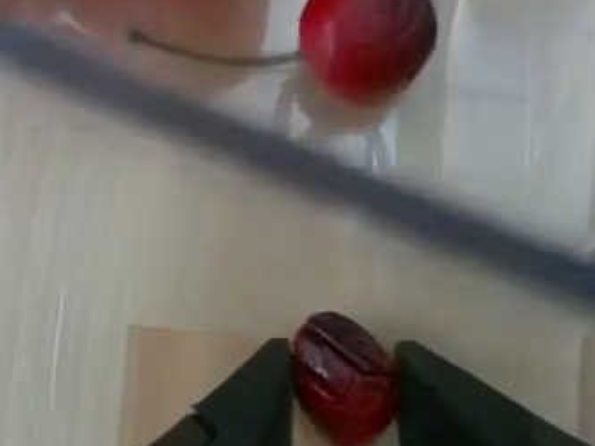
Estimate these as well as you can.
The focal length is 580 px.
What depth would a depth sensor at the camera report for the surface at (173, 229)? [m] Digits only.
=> 0.108
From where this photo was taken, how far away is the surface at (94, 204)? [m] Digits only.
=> 0.108
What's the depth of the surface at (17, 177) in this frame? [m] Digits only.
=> 0.108
